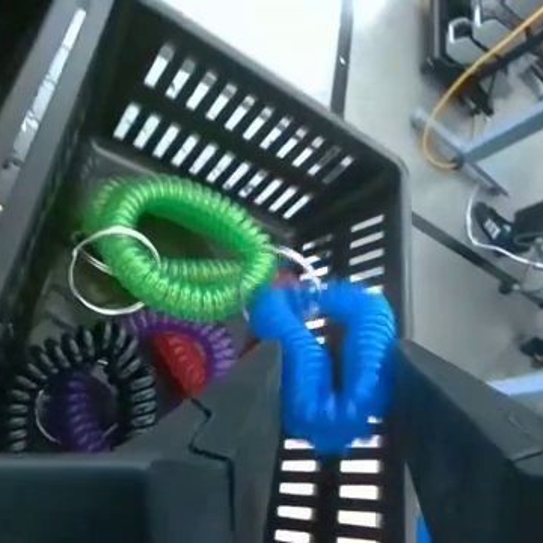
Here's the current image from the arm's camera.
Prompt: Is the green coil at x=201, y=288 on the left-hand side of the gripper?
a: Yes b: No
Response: a

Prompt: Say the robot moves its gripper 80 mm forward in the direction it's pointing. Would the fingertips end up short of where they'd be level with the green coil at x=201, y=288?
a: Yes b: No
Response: b

